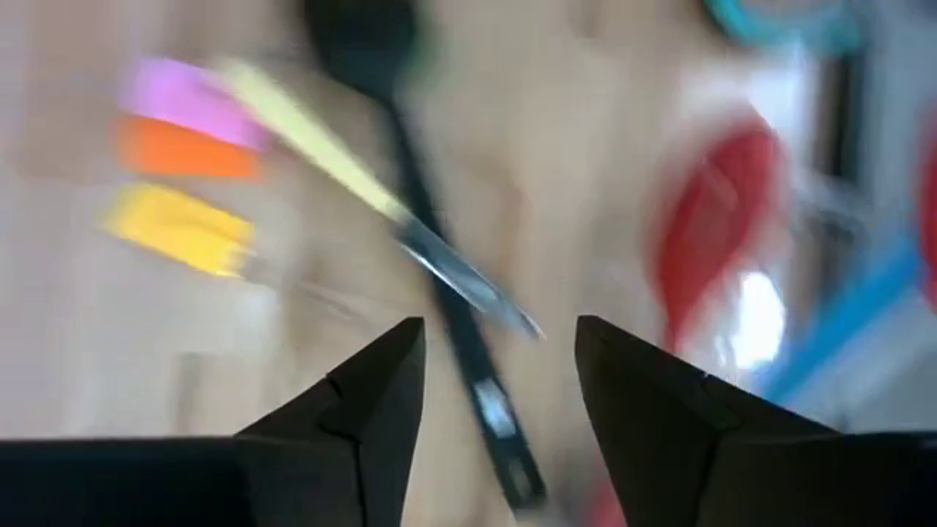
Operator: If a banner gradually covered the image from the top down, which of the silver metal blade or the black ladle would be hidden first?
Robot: the black ladle
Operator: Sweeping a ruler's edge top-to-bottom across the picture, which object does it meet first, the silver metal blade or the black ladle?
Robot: the black ladle
